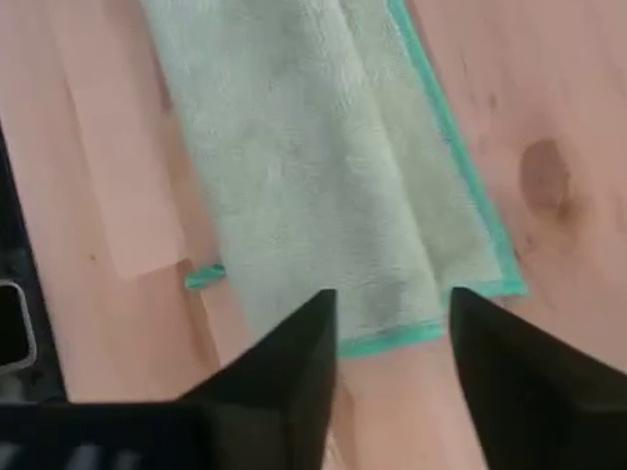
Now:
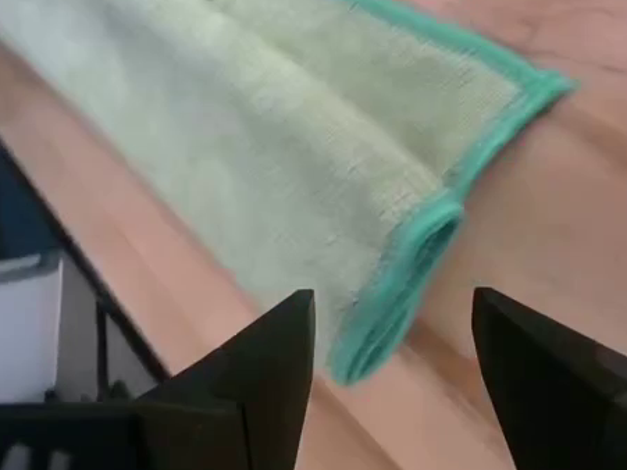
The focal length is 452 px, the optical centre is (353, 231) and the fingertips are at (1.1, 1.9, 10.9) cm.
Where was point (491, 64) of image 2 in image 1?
[497, 248]
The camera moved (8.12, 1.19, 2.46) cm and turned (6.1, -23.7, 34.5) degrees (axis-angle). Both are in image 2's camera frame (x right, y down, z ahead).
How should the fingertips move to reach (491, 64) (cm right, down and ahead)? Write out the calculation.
Match in image 1: (497, 248)
Lens distortion: small
Corrected for the turn = (497, 248) rotated by (-6.1, 23.7, -34.5) degrees = (731, 133)
Disparity in x = 731 - 491 = 240 px
Pixels from centre = 731 - 353 = 378 px
Depth = (focal length * move right - pixels from centre * move ahead) / disparity = (452 * 8.12 - 378 * 2.46) / 240 = (3670.24 - 929.88) / 240 = 2740.36 / 240 = 11.4 cm
Right of the camera = (x - centre x) * depth / focal length = (491 - 353) * 11.4 / 452 = 3.5 cm
Down from the camera = (y - centre y) * depth / focal length = (64 - 231) * 11.4 / 452 = -4.2 cm
Offset = (right, down, depth) - fingertips = (3.5, -4.2, 11.4) - (1.1, 1.9, 10.9) = (2.4, -6.1, 0.5) cm
Would closing now pinch that exact spot? no
